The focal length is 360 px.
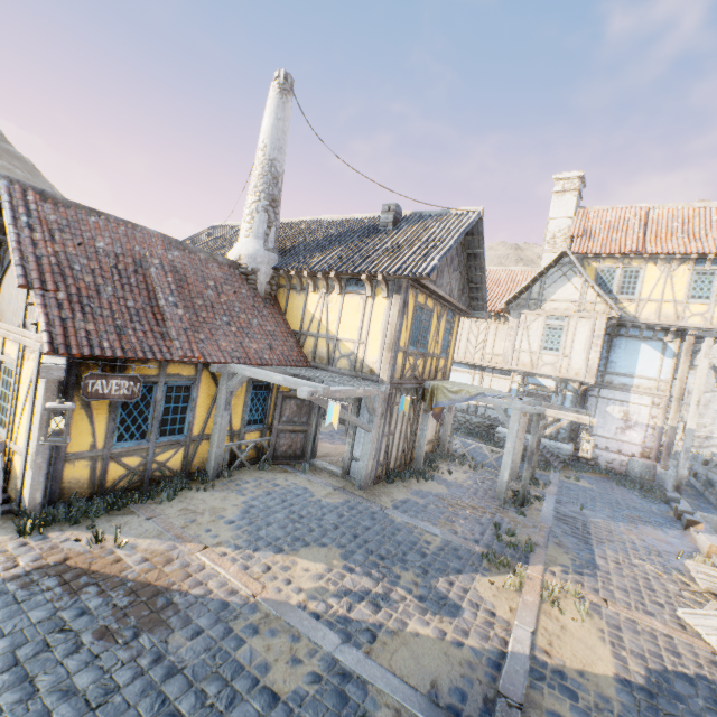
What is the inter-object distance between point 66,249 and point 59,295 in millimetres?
1231

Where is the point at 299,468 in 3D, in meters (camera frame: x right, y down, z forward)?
(-1.74, 3.26, 10.59)

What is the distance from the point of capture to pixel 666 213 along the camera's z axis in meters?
16.9

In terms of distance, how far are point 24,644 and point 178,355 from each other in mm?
4730

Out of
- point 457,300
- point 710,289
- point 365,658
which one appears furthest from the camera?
point 710,289

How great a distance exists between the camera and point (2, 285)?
740cm

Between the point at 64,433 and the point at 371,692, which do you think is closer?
the point at 371,692

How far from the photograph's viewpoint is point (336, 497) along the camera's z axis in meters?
9.02

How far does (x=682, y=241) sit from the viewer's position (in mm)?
15438

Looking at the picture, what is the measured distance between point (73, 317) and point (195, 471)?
4.39 metres

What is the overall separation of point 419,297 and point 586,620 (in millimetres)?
8098

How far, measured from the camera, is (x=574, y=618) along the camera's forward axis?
19.1 feet

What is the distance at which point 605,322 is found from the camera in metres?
16.0

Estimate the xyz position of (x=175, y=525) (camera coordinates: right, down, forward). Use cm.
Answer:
(-339, 310, 664)

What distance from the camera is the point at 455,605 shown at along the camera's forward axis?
5777 millimetres

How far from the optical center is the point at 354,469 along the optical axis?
10250mm

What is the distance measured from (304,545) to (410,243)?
8302mm

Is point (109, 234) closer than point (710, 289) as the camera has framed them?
Yes

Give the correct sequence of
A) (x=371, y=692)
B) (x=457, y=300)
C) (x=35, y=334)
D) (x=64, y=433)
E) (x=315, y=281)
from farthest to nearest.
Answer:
(x=457, y=300), (x=315, y=281), (x=35, y=334), (x=64, y=433), (x=371, y=692)

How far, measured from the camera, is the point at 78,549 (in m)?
5.59

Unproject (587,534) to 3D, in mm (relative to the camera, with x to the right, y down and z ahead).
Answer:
(5986, 4610, 9367)

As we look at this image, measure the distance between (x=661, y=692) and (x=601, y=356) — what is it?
46.4 ft

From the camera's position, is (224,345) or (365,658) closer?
(365,658)
